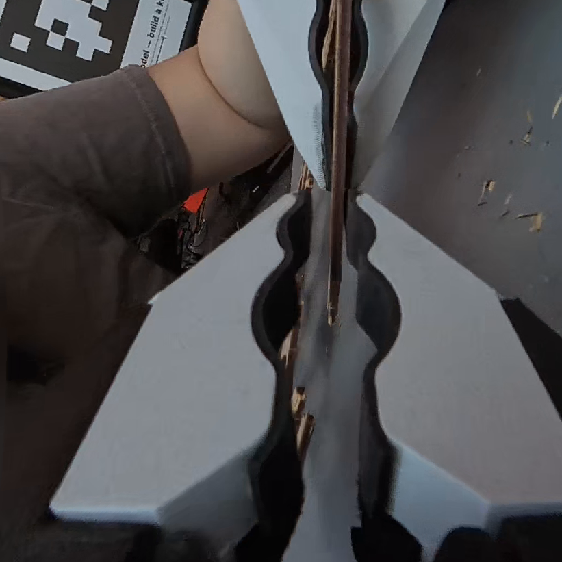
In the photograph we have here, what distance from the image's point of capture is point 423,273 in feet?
0.329

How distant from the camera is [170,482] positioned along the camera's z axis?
70mm

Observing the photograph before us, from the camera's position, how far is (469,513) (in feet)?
0.212

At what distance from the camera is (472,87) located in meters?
0.198

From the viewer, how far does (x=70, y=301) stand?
353mm

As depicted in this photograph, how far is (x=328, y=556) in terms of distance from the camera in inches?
8.46

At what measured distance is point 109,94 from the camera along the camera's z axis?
0.403 meters

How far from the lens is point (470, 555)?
0.059m

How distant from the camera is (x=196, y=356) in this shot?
8.7cm
